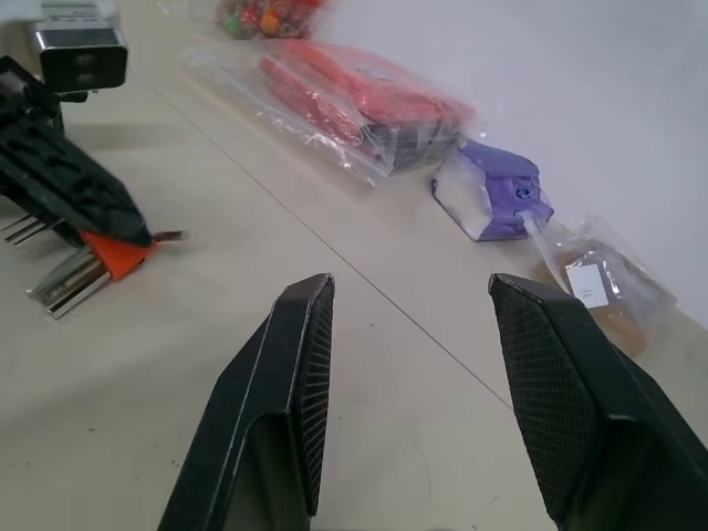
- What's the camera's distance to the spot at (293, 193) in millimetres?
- 360 millimeters.
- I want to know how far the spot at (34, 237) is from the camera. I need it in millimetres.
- 213 millimeters.
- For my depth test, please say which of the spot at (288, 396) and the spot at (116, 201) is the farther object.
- The spot at (116, 201).
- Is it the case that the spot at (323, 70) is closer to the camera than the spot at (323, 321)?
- No.
